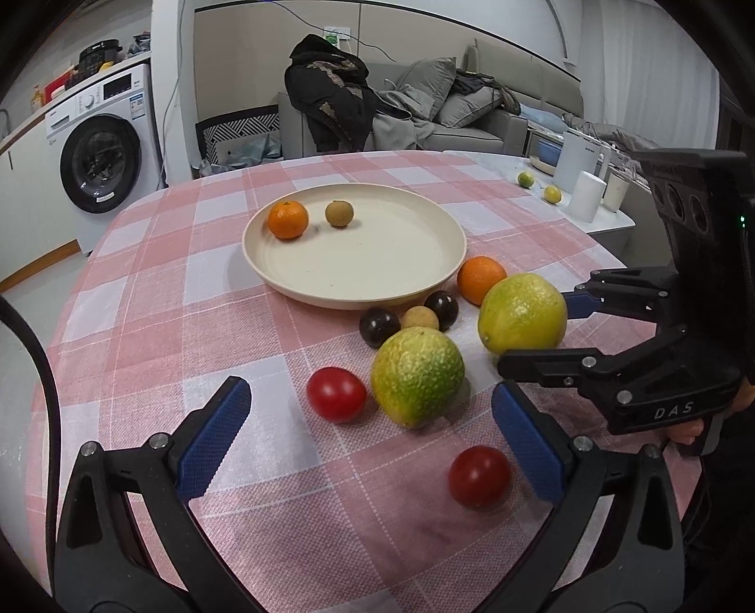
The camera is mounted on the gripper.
Question: If the camera fired its flash, would the green fruit at (x=417, y=377) catch more of that light than the brown longan at (x=339, y=213)?
Answer: yes

Question: If the photo were flipped upside down, which of the brown longan at (x=339, y=213) or the tan longan at (x=418, y=318) would end up nearer the top edge?
Answer: the tan longan

Question: To make 'the brown longan at (x=339, y=213) is ___ the camera than the green fruit at (x=417, y=377)' false, which would you put in the blank, closer to or farther from?
Answer: closer to

Question: Which of the brown longan at (x=339, y=213) or the tan longan at (x=418, y=318) would a wiper moving upward from the image's bottom border reach sooner?
Answer: the tan longan

